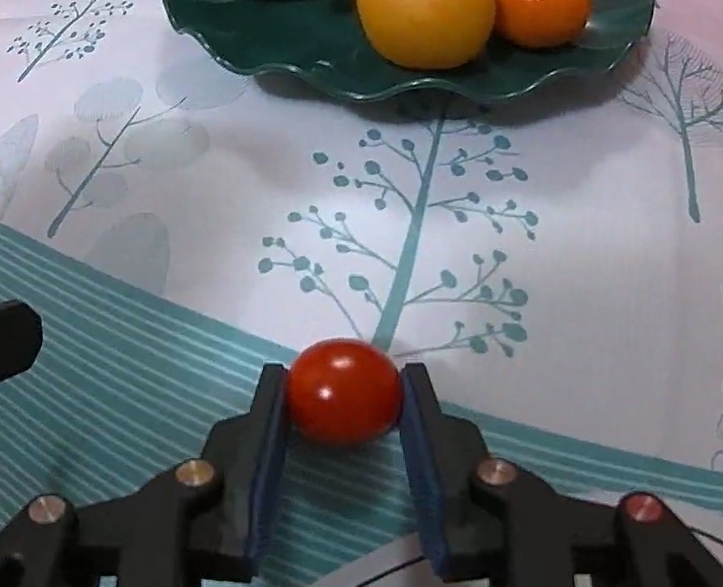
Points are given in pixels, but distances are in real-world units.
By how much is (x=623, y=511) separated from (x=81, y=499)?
0.13m

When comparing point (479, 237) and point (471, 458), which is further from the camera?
point (479, 237)

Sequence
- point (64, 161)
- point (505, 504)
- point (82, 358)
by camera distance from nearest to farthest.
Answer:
point (505, 504) < point (82, 358) < point (64, 161)

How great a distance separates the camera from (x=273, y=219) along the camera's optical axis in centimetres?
15.4

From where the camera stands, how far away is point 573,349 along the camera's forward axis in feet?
0.43

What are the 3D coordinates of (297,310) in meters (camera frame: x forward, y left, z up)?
(0.140, 0.018, -0.005)

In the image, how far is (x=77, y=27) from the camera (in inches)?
8.42

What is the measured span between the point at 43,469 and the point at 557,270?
16.7 centimetres

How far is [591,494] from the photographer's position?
0.377ft

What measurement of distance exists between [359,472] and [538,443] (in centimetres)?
4.7

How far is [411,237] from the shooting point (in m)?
0.15

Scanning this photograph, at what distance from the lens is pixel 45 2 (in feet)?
0.78

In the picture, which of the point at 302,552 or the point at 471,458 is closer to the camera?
the point at 471,458

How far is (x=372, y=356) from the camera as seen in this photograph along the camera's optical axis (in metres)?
0.11

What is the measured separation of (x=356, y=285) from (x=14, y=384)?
11.7cm

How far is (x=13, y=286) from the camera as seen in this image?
146 mm

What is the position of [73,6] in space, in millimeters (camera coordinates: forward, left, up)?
(229, 178, 174)
